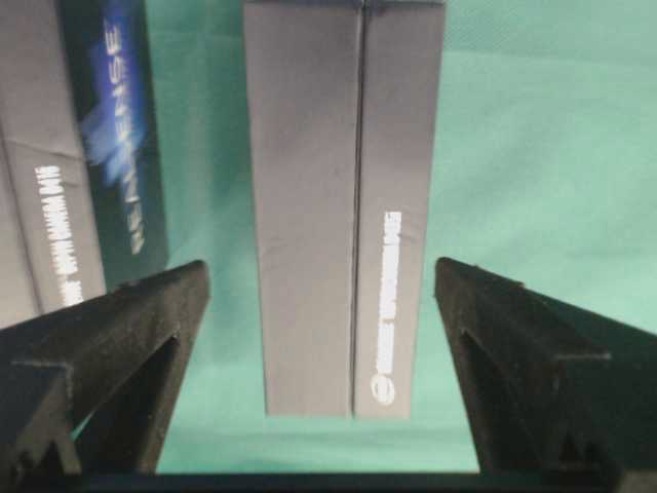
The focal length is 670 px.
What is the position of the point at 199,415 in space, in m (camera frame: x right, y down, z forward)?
(-0.067, 0.086, 0.358)

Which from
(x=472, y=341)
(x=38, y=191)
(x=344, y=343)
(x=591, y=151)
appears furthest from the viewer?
(x=591, y=151)

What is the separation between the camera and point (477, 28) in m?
0.258

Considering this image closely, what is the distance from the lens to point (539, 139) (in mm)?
280

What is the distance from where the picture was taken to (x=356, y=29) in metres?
0.172

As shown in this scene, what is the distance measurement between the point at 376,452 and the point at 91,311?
28.0 cm

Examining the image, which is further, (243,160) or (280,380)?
(243,160)

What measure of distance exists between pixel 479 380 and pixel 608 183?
7.64 inches

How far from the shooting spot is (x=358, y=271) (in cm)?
20.8

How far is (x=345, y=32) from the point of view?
173mm

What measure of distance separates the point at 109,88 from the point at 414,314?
0.405ft

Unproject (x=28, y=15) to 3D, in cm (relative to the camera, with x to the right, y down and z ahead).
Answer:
(-7.7, -6.2, 17.3)

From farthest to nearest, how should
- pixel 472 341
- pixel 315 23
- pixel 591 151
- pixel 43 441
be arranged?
pixel 591 151 > pixel 315 23 > pixel 472 341 > pixel 43 441

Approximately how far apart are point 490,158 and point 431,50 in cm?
11.9

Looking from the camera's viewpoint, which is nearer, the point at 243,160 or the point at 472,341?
the point at 472,341

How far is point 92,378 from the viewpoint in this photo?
0.095 m

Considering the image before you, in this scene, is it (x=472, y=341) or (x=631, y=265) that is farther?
(x=631, y=265)

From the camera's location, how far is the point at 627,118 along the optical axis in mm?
275

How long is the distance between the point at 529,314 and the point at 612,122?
7.75 inches

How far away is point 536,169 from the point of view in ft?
0.942

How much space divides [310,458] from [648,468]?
310 millimetres

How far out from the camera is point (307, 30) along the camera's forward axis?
6.79 inches

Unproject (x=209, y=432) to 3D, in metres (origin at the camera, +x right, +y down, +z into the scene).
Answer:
(-0.062, 0.097, 0.363)
